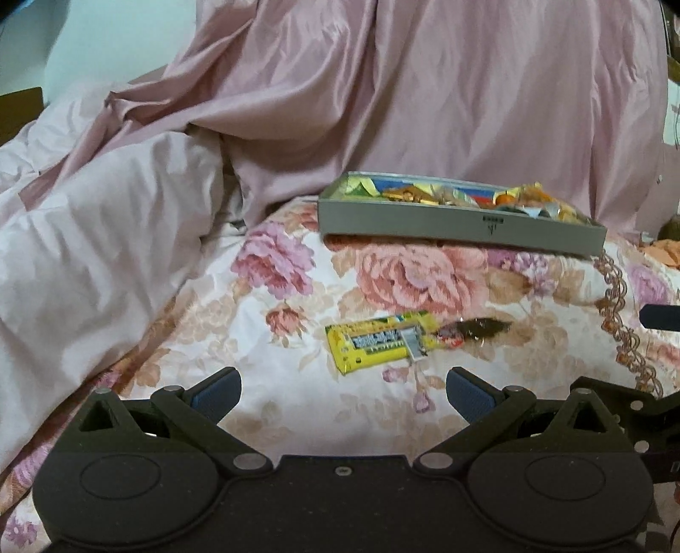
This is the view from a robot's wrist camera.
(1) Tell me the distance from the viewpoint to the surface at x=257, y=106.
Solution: 34.6 cm
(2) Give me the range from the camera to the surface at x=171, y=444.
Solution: 6.0 cm
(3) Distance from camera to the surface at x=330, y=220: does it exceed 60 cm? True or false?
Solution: false
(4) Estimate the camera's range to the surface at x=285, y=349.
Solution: 28.7 cm
